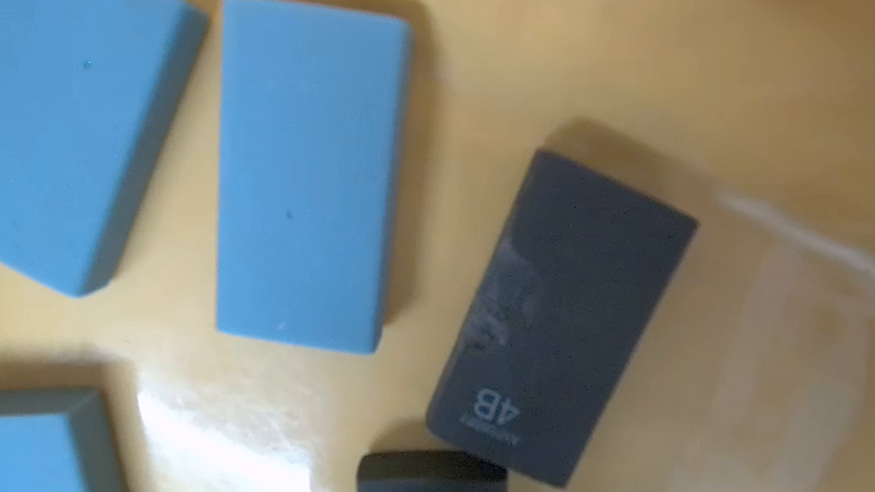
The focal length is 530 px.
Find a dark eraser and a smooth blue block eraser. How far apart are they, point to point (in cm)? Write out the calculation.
Dark eraser: pixel (594, 243), depth: about 7.3 cm
Smooth blue block eraser: pixel (83, 41), depth: about 6.7 cm
Gap across the image: about 7.1 cm
Depth gap = 7.3 - 6.7 = 0.6 cm
Total distance = sqrt(gap across the image^2 + depth gap^2) = sqrt(7.1^2 + 0.6^2) = 7.1 cm
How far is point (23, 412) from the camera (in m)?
0.08
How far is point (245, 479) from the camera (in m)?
0.09
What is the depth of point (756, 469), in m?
0.09
